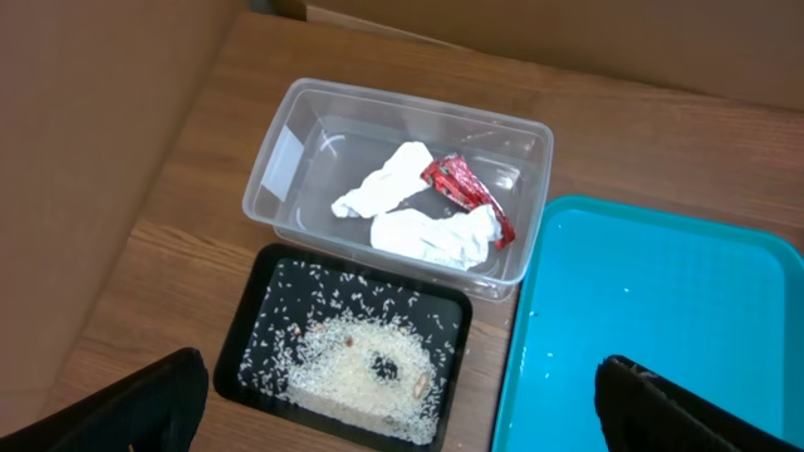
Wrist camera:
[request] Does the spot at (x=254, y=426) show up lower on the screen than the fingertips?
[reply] Yes.
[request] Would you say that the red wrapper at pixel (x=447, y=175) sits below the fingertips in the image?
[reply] No.
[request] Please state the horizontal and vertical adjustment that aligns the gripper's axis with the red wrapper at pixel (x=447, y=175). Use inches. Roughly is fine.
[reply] You'd move 2 in right and 4 in down.
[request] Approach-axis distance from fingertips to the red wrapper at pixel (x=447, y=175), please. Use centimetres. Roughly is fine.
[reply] About 42 cm, forward only.
